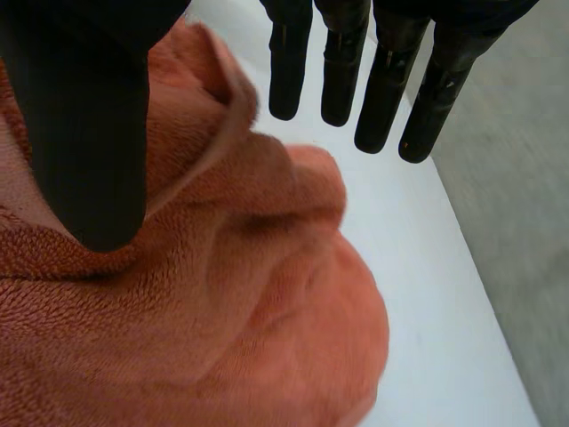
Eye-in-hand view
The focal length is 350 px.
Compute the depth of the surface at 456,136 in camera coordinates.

25.6 in

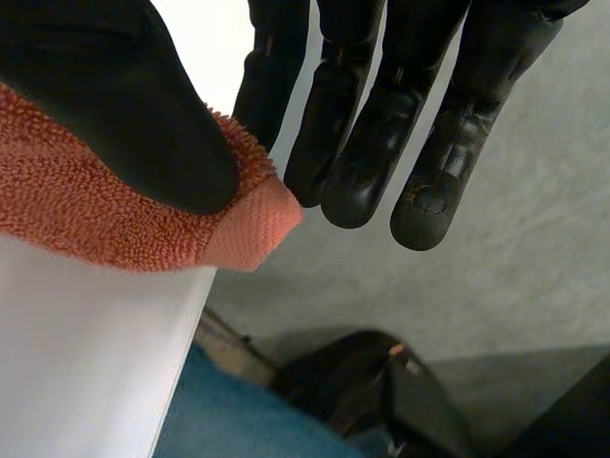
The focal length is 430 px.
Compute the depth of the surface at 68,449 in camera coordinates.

5.8 in

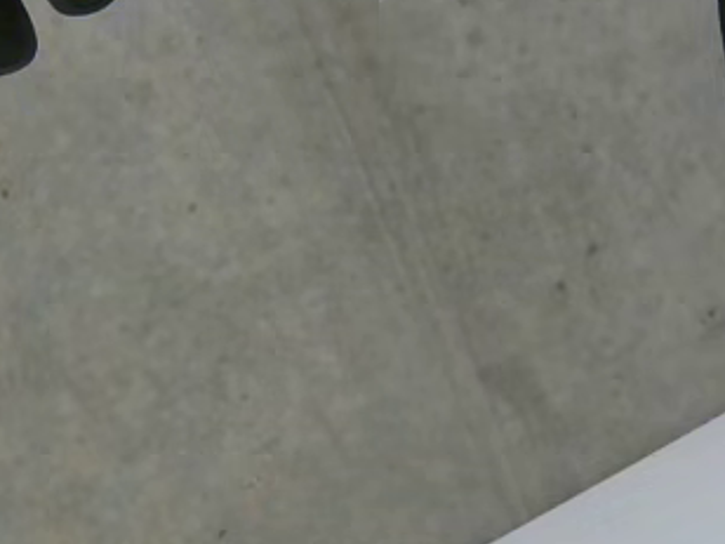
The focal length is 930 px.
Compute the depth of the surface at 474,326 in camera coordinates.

27.4 in

